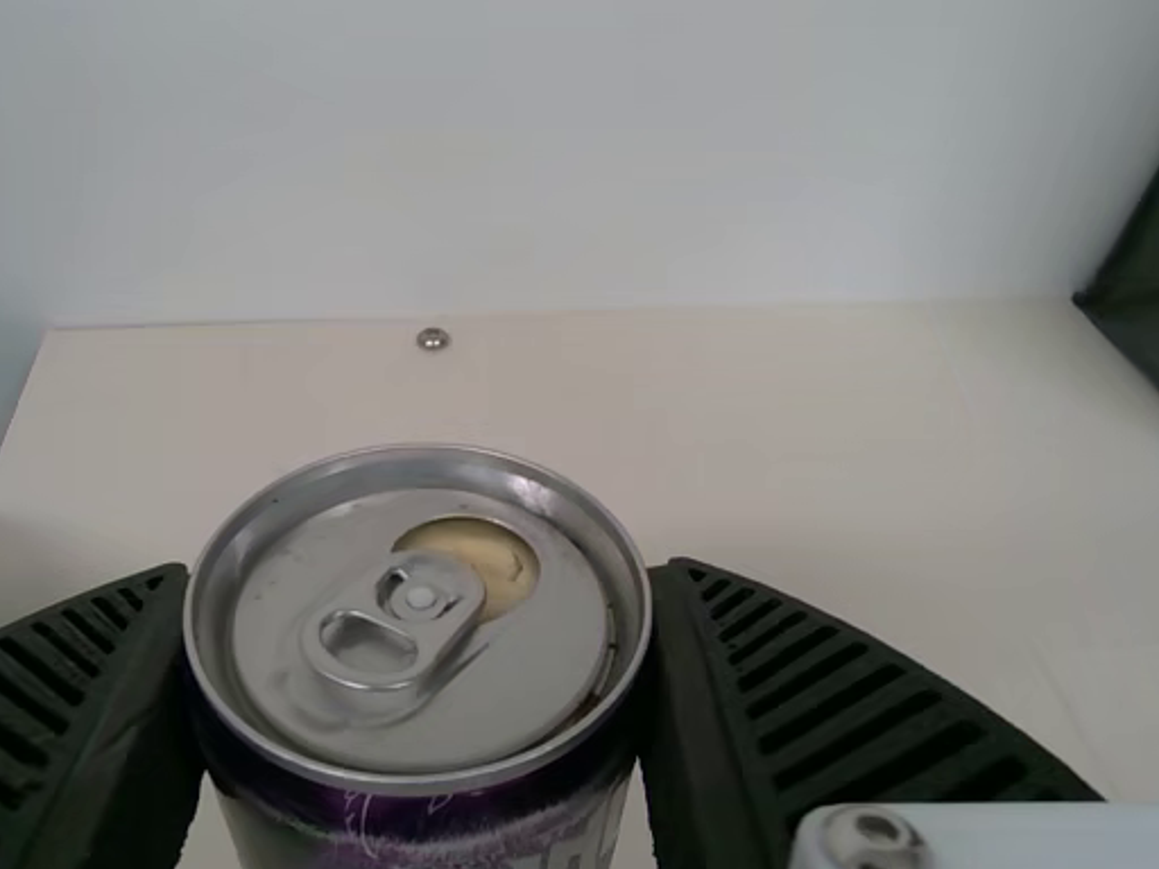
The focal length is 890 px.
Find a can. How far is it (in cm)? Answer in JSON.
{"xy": [415, 623], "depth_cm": 10.6}
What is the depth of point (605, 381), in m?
0.370
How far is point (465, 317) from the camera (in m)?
0.394
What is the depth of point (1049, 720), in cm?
27.2
